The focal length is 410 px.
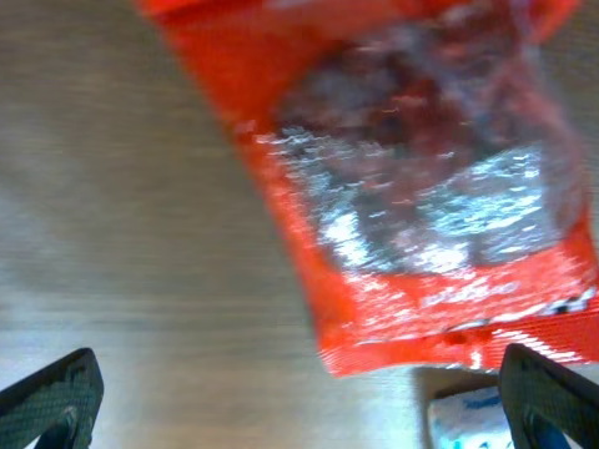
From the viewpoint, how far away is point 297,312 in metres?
0.173

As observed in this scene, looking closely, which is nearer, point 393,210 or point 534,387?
point 534,387

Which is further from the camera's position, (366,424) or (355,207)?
(366,424)

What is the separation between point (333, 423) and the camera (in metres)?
0.213

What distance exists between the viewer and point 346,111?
0.322 ft

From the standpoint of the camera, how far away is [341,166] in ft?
0.350

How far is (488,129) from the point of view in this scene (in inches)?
3.96

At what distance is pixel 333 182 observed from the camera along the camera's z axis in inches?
4.32

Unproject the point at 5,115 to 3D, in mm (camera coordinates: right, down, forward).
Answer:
(-92, -34, 126)

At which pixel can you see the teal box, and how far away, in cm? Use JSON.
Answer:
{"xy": [471, 418], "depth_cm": 18.9}

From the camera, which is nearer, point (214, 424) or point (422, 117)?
point (422, 117)

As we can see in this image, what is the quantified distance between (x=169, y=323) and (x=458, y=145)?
0.439 feet

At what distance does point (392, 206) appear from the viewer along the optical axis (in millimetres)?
112

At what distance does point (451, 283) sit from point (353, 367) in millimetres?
73

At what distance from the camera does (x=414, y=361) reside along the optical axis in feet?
0.569

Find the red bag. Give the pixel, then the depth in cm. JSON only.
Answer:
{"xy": [427, 187], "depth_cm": 10.8}

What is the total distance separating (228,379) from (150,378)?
0.036 m

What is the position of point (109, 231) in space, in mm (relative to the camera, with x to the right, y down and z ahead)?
(-70, 3, 148)

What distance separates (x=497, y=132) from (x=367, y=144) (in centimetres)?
3.3
